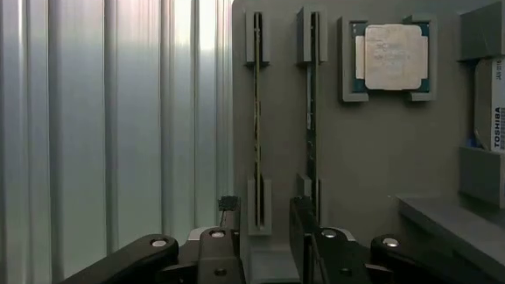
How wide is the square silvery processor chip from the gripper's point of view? Looks like 4.3 centimetres.
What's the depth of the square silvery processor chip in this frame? It's 22.8 centimetres away.
